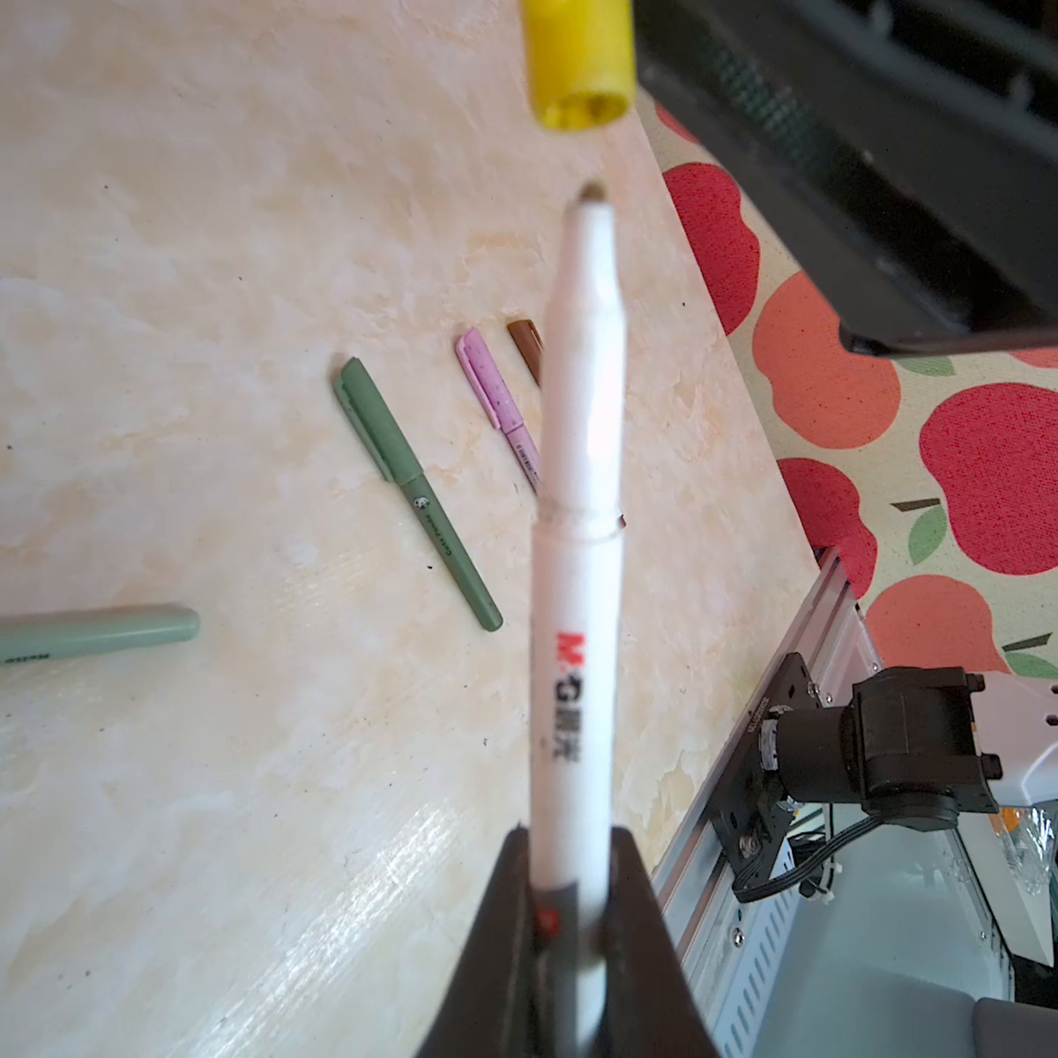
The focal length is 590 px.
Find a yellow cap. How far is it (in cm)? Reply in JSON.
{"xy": [581, 63], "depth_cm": 5.9}
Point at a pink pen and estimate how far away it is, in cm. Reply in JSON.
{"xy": [475, 354], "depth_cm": 33.2}
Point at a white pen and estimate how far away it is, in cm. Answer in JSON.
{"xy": [575, 541], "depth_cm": 6.2}
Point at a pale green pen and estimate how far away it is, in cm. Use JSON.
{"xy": [28, 633], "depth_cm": 17.0}
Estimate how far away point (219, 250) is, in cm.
24.9
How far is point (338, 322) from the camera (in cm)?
28.3
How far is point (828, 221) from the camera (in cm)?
8.1
